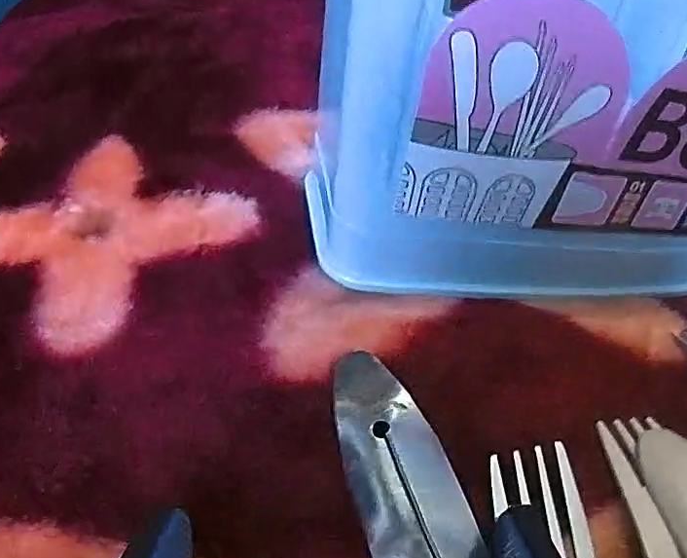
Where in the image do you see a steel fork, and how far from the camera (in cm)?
[581,534], 12.0 cm

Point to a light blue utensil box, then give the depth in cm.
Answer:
(565, 83), 12.8 cm

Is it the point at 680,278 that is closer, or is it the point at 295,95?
the point at 680,278

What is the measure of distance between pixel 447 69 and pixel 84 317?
0.373 feet

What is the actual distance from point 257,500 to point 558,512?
0.069m

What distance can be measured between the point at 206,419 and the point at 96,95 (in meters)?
0.172

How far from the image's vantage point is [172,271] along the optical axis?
0.569ft

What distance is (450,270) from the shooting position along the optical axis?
0.574ft

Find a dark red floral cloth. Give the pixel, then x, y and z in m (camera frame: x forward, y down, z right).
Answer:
(127, 316), at (0.158, 0.009, -0.059)

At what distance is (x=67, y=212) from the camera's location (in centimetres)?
18.7

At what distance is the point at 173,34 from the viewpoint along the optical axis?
28.4 cm

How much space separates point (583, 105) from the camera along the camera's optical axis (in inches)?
5.22

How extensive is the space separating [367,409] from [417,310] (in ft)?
0.148

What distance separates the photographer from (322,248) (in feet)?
0.606

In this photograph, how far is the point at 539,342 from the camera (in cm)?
16.6

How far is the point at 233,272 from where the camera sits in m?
0.176

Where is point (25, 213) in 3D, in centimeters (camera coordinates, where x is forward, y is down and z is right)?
(18.6, -2.5, -10.8)

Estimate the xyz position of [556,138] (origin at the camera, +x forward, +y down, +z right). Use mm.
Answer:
(141, -36, 52)

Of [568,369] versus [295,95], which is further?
[295,95]

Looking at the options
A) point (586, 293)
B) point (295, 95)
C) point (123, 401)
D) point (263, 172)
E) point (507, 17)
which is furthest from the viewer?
point (295, 95)
